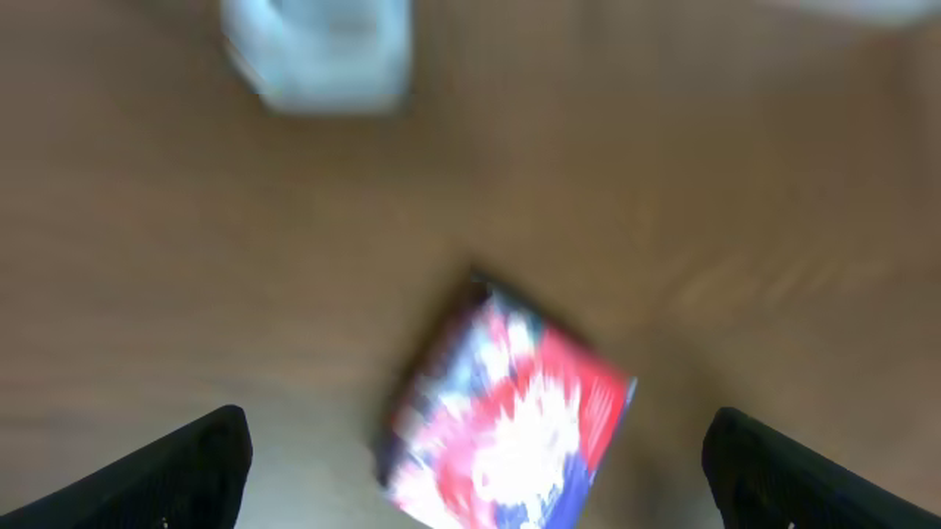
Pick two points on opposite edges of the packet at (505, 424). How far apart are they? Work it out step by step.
True size ≈ 13.8 cm
Endpoints: (402, 368), (596, 474)
Size in pixels = √((596 − 402)² + (474 − 368)²) = 221 px
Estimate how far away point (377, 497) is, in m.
0.297
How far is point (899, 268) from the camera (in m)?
0.556
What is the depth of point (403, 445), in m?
0.254
